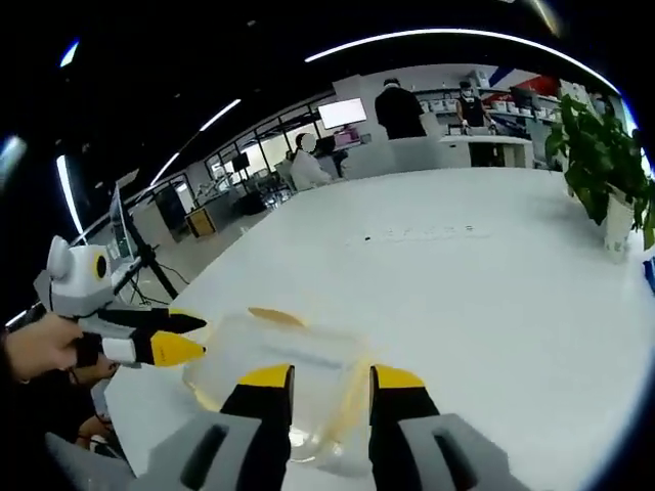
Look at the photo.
[INFO] which nearer the point at 238,336 or the point at 245,198: the point at 238,336
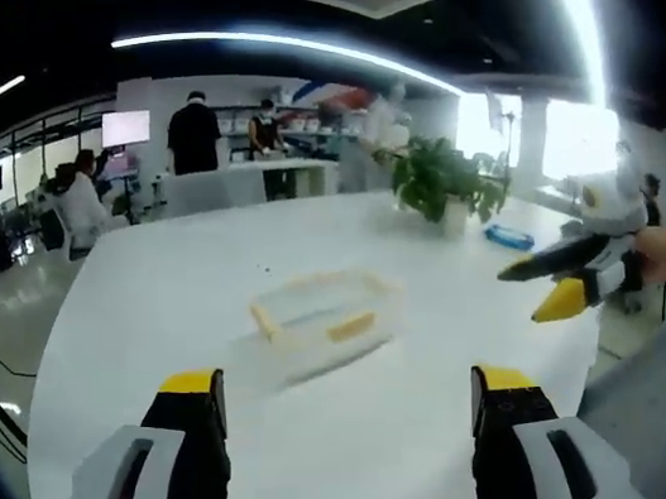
[INFO] which nearer the point at 365,252 or the point at 550,153: the point at 365,252
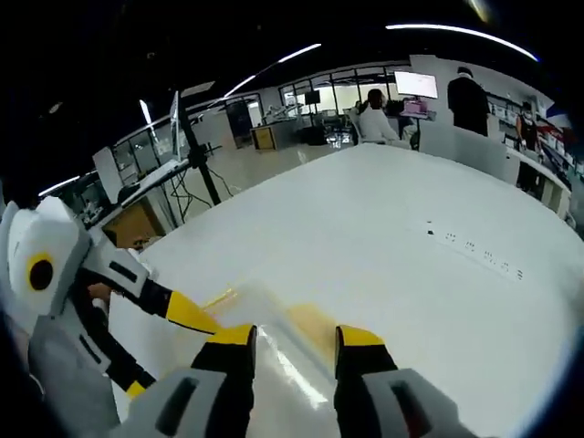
[INFO] which nearer the point at 210,112 or the point at 356,125: the point at 356,125
